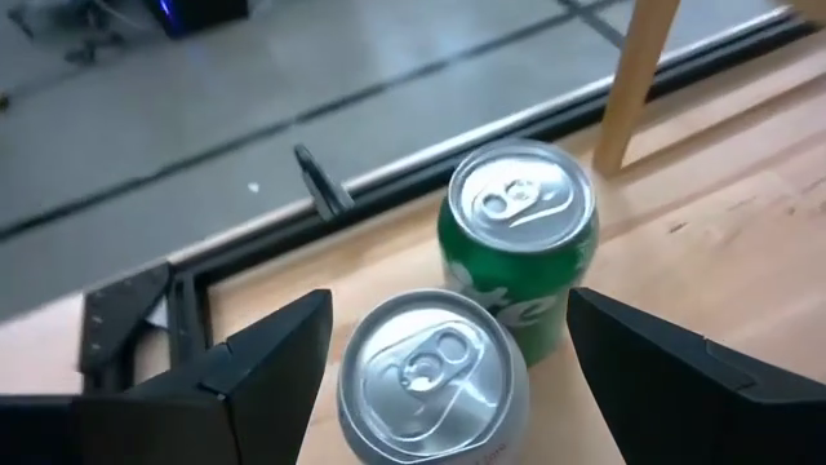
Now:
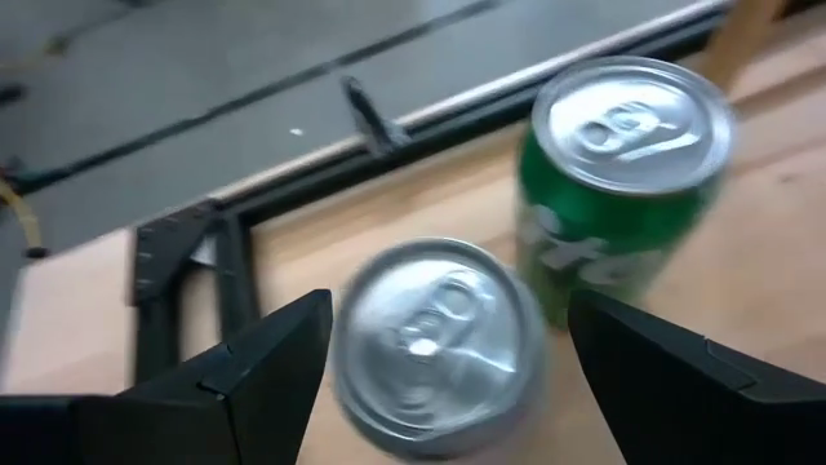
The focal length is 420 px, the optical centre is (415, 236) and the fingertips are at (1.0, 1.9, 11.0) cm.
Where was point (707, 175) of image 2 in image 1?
[576, 233]
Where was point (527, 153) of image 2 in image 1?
[442, 220]
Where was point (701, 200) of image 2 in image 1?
[579, 253]
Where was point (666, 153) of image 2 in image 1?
[547, 217]
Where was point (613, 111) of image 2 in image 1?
[508, 185]
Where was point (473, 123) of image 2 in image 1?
[409, 187]
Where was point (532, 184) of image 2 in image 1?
[449, 245]
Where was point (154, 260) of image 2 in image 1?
[103, 325]
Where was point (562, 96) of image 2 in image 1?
[469, 173]
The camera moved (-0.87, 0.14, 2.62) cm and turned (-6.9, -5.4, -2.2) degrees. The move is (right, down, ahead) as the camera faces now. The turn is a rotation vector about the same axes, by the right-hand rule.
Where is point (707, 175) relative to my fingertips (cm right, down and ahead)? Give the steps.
Same point in image 1: (576, 233)
Lens distortion: small
With the camera's turn undone = (576, 233) rotated by (6.9, 5.4, 2.2) degrees = (626, 188)
Shift in x = 626 - 707 = -81 px
Pixels from centre = 626 - 415 = 211 px
Depth = (focal length * move right - pixels from centre * move ahead) / shift = (420 * (-0.87) - 211 * 2.62) / (-81) = (-365.4 - 552.82) / (-81) = -918.22 / (-81) = 11.3 cm
Right of the camera: about 8.0 cm
Down from the camera: about -1.7 cm
Offset = (right, down, depth) - fingertips = (8.0, -1.7, 11.3) - (1.0, 1.9, 11.0) = (7.0, -3.6, 0.3) cm
Between the fingers? no
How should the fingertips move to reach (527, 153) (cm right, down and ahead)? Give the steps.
Same point in image 1: (442, 220)
Lens distortion: small
With the camera's turn undone = (442, 220) rotated by (6.9, 5.4, 2.2) degrees = (484, 170)
Shift in x = 484 - 527 = -43 px
Pixels from centre = 484 - 415 = 69 px
Depth = (focal length * move right - pixels from centre * move ahead) / shift = (420 * (-0.87) - 69 * 2.62) / (-43) = (-365.4 - 180.78) / (-43) = -546.18 / (-43) = 12.7 cm
Right of the camera = (x - centre x) * depth / focal length = (527 - 415) * 12.7 / 420 = 3.4 cm
Down from the camera = (y - centre y) * depth / focal length = (153 - 236) * 12.7 / 420 = -2.5 cm
Offset = (right, down, depth) - fingertips = (3.4, -2.5, 12.7) - (1.0, 1.9, 11.0) = (2.4, -4.4, 1.7) cm
Between the fingers? no
